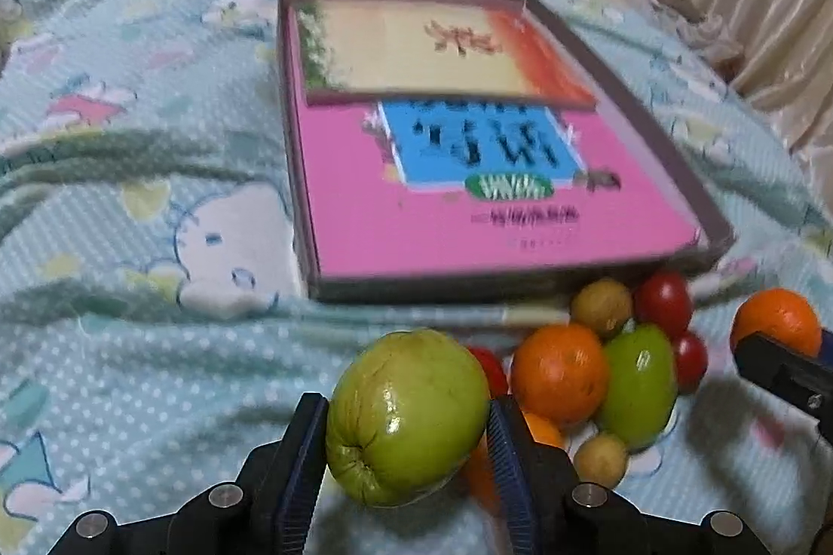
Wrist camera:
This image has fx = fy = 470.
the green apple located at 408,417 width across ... 5cm.
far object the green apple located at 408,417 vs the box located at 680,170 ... The box.
